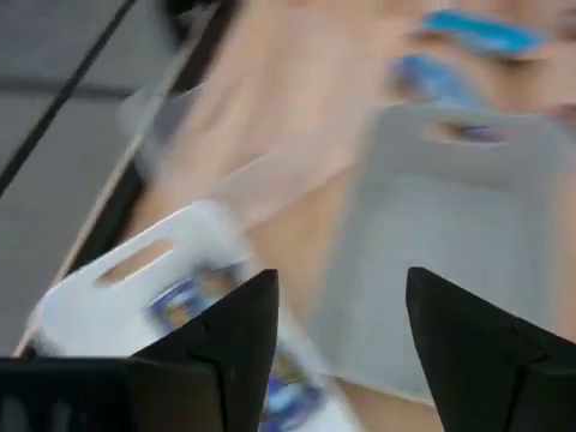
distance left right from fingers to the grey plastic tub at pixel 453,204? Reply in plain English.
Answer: For the fingers to line up with the grey plastic tub at pixel 453,204, the hand should shift 108 mm right.
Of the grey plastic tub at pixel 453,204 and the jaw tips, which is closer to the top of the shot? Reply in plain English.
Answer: The grey plastic tub at pixel 453,204 is nearer the top of the shot than the jaw tips.
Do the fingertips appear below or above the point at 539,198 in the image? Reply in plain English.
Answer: In the image, the fingertips are below the point at 539,198.
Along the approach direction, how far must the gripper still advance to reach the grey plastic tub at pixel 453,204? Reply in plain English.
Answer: Along the gripper's pointing direction, the grey plastic tub at pixel 453,204 lies ahead of the fingertips by 213 mm.
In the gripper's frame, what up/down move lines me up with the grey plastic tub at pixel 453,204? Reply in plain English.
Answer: In the gripper frame, the vertical correction needed to align with the grey plastic tub at pixel 453,204 is 43 mm down.
